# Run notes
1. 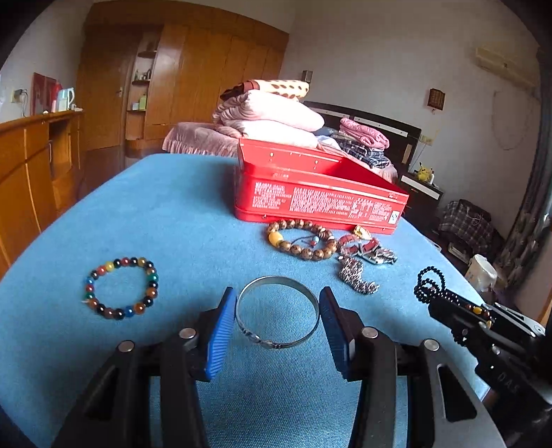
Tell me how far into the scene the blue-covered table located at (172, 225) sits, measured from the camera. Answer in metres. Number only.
0.210
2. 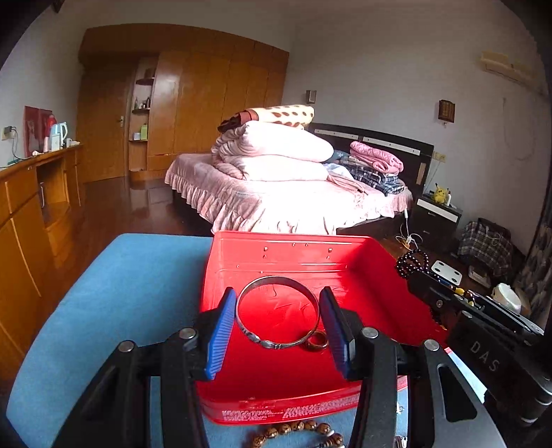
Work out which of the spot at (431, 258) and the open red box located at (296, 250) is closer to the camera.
open red box located at (296, 250)
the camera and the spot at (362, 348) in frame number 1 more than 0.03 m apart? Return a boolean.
true
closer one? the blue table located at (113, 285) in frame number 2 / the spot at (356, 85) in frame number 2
blue table located at (113, 285) in frame number 2
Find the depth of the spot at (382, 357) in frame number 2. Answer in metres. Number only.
0.056
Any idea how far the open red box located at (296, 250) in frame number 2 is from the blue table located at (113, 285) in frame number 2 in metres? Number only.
0.278
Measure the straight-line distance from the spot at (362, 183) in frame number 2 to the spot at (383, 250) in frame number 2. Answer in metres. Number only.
1.521
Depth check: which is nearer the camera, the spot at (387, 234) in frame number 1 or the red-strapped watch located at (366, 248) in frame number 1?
red-strapped watch located at (366, 248) in frame number 1
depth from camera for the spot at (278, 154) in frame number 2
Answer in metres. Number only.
1.125
